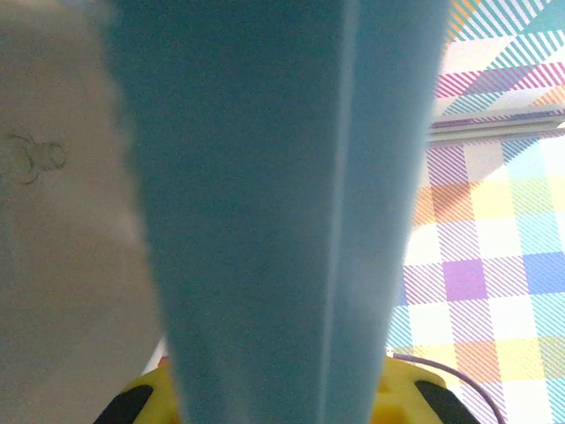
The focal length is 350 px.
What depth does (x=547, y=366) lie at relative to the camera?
0.731 meters

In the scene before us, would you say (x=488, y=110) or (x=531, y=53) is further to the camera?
(x=488, y=110)

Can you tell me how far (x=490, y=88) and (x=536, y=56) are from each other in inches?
3.82

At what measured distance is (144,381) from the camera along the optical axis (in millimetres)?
63

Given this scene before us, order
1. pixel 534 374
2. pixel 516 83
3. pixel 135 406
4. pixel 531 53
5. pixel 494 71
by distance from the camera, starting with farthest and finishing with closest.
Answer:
pixel 534 374 → pixel 516 83 → pixel 494 71 → pixel 531 53 → pixel 135 406

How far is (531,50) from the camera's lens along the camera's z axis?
50.6cm

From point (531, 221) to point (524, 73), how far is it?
357 millimetres

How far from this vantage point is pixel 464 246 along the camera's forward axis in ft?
2.551

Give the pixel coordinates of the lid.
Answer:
(274, 194)

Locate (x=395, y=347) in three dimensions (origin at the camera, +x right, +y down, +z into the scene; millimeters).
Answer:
(259, 296, 760)

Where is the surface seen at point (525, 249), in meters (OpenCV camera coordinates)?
(0.554, 0.081, 0.765)

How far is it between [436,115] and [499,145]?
0.686 feet

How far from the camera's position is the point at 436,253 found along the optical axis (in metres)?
0.780

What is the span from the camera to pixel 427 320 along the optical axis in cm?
76.3

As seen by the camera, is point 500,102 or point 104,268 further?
point 500,102

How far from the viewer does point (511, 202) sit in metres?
0.782

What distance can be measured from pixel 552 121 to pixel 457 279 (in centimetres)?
41.4

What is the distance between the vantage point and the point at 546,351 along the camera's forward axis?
734mm
